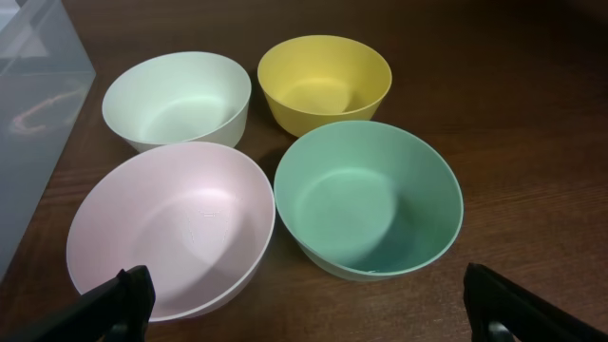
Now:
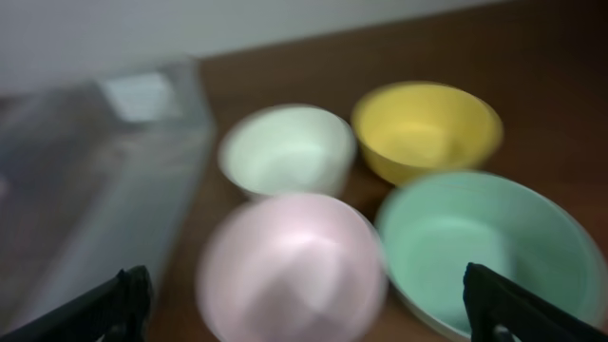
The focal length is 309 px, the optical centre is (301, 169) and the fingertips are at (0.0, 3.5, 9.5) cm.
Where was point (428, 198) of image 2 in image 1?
[326, 146]
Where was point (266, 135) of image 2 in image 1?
[157, 80]
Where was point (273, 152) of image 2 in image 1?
[165, 101]
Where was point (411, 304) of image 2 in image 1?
[306, 249]
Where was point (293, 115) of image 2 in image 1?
[189, 60]
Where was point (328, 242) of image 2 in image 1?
[224, 195]
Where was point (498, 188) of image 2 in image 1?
[389, 135]
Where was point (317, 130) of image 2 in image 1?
[217, 78]
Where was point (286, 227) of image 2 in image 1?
[178, 179]
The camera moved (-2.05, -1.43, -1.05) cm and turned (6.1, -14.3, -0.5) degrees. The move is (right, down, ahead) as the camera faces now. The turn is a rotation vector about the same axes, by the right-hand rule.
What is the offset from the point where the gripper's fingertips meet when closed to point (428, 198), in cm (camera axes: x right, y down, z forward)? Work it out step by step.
Match in image 1: (326, 146)
Lens distortion: small
Corrected for the turn = (326, 146) rotated by (-6.1, 14.3, 0.5) degrees = (407, 179)
Shift in x = 407 - 428 = -21 px
Pixels from centre = 407 - 301 = 106 px
Depth = (focal length * move right - pixels from centre * move ahead) / shift = (309 * (-2.05) - 106 * (-1.05)) / (-21) = (-633.45 - (-111.3)) / (-21) = -522.15 / (-21) = 24.9 cm
Right of the camera = (x - centre x) * depth / focal length = (428 - 301) * 24.9 / 309 = 10.2 cm
Down from the camera = (y - centre y) * depth / focal length = (198 - 169) * 24.9 / 309 = 2.3 cm
Offset = (right, down, depth) - fingertips = (10.2, 2.3, 24.9) - (0.0, 3.5, 9.5) = (10.2, -1.2, 15.4) cm
Would closing now pinch that exact spot? no
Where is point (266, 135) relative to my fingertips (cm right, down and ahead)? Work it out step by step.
Match in image 1: (157, 80)
Lens distortion: small
Corrected for the turn = (157, 80) rotated by (-6.1, 14.3, 0.5) degrees = (245, 119)
Shift in x = 245 - 266 = -21 px
Pixels from centre = 245 - 301 = -56 px
Depth = (focal length * move right - pixels from centre * move ahead) / shift = (309 * (-2.05) - (-56) * (-1.05)) / (-21) = (-633.45 - 58.8) / (-21) = -692.25 / (-21) = 33.0 cm
Right of the camera = (x - centre x) * depth / focal length = (266 - 301) * 33.0 / 309 = -3.7 cm
Down from the camera = (y - centre y) * depth / focal length = (135 - 169) * 33.0 / 309 = -3.6 cm
Offset = (right, down, depth) - fingertips = (-3.7, -3.6, 33.0) - (0.0, 3.5, 9.5) = (-3.7, -7.1, 23.5) cm
Would closing now pinch that exact spot? no
